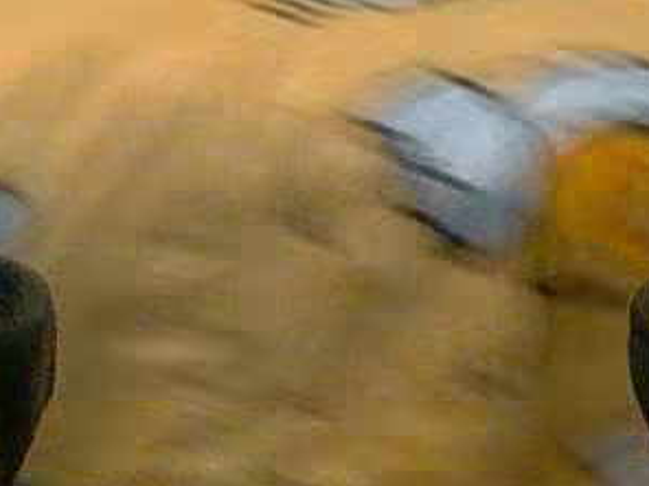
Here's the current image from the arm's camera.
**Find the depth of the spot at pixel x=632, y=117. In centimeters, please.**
55.0

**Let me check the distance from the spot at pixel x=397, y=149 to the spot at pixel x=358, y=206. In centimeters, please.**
3.9

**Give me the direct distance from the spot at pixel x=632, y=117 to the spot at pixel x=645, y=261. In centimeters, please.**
8.9

